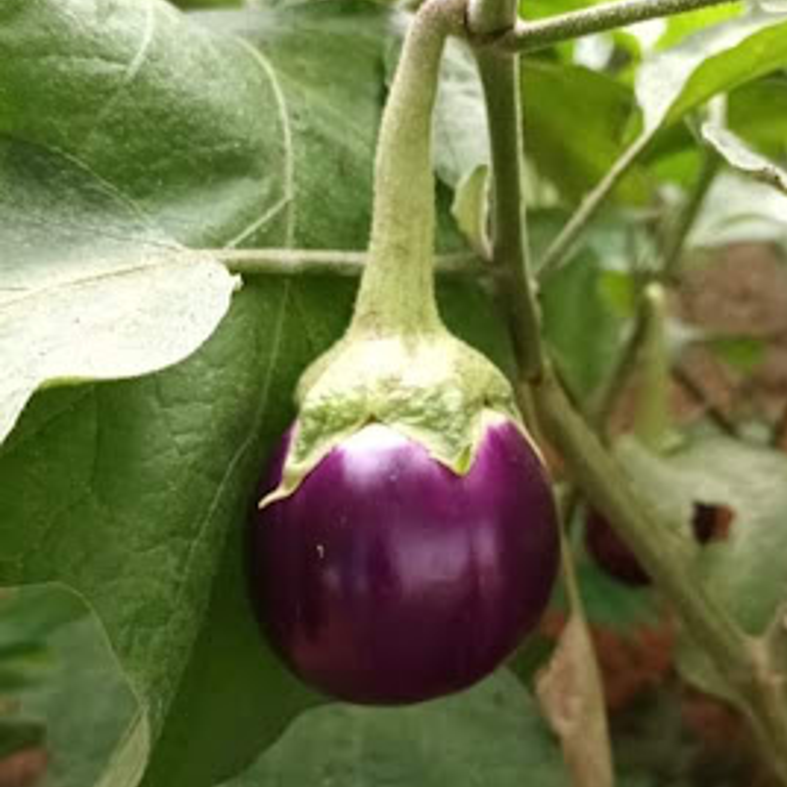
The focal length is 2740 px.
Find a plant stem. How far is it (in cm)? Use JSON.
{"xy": [729, 662], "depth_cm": 58.4}
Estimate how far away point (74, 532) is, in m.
0.460
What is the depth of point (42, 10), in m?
0.472
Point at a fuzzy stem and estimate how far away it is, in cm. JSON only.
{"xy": [406, 183], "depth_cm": 47.5}
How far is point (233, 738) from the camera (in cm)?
49.8
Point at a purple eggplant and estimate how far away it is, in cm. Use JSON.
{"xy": [403, 565], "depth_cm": 45.4}
